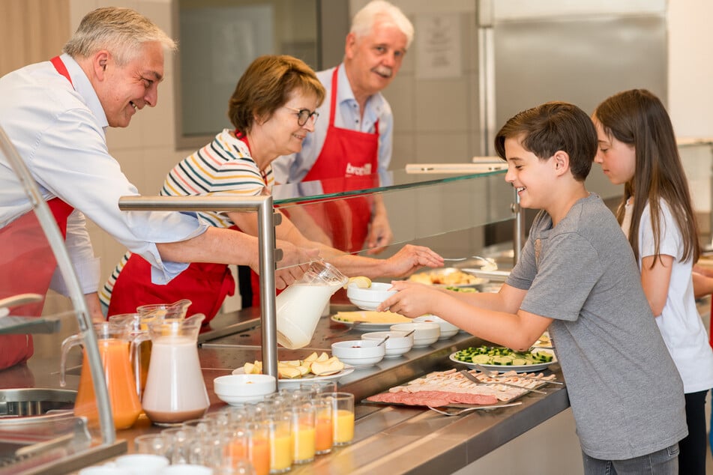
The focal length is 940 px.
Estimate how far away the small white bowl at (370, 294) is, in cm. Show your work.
Endpoints: (346, 295), (395, 292)
Physical span ~ 13.1 cm
Span in pixels = sqrt((395 - 346)**2 + (295 - 292)**2) = 49 px
Distance from the camera = focal length * physical span / span in pixels = 940 * 13.1 / 49 = 251.3 cm
